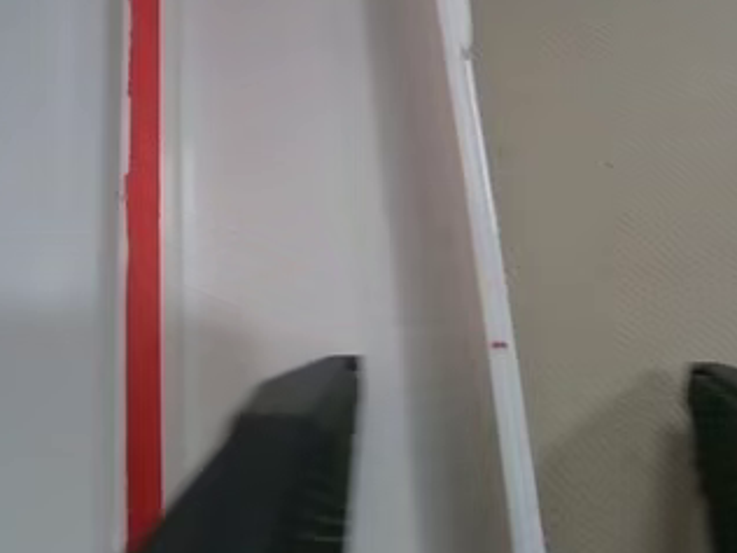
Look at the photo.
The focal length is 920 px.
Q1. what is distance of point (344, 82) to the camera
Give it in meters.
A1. Its depth is about 0.127 m.

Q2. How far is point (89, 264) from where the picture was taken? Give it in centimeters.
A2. 11.8 cm from the camera.

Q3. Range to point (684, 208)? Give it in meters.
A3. It's about 0.112 m away.

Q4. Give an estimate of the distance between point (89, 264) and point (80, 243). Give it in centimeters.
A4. ~0.3 cm

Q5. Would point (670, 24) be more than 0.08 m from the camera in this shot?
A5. Yep

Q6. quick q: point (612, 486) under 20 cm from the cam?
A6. Yep

